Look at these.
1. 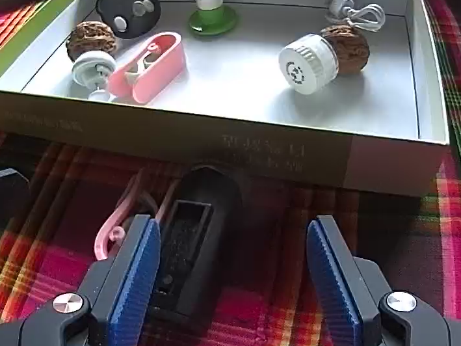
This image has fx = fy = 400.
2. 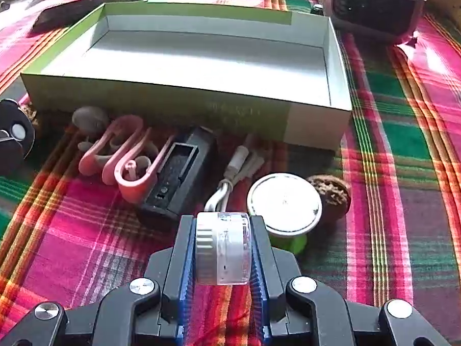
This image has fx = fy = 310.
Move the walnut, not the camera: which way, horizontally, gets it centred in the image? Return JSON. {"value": "left"}
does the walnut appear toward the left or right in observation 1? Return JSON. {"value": "right"}
